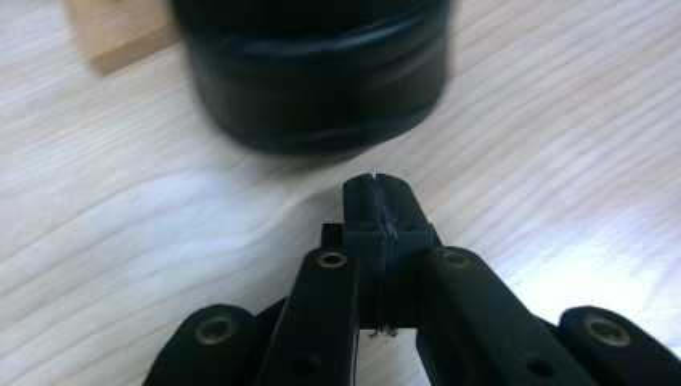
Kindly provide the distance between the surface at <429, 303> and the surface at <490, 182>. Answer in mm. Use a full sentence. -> The distance separating the surface at <429, 303> and the surface at <490, 182> is roughly 67 millimetres.
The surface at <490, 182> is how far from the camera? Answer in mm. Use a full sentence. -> The distance from the camera to the surface at <490, 182> is 124 millimetres.
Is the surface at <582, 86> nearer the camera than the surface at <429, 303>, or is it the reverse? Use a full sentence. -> Of the surface at <582, 86> and the surface at <429, 303>, the one in front from the camera's view is the surface at <429, 303>.
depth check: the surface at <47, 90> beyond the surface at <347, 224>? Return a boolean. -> true
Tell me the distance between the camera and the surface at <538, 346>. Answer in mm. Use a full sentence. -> The surface at <538, 346> lies at roughly 50 millimetres from the camera.
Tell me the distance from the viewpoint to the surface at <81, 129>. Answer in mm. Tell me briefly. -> The depth of the surface at <81, 129> is 136 millimetres.
